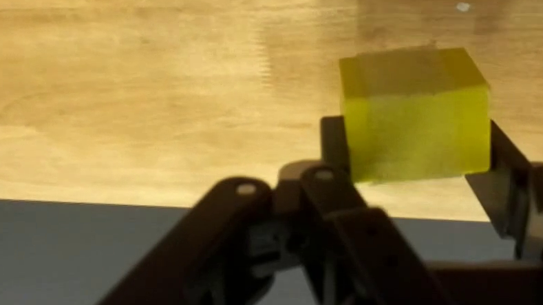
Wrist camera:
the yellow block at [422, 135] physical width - 4.1 centimeters.
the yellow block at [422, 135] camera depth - 14.4 centimeters.
